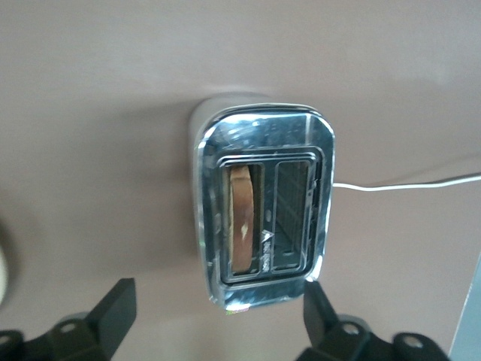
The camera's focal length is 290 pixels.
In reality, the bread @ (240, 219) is 2.2cm wide.
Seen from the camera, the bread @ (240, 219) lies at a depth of 31.2cm.
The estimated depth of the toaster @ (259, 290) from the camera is 36.4cm.
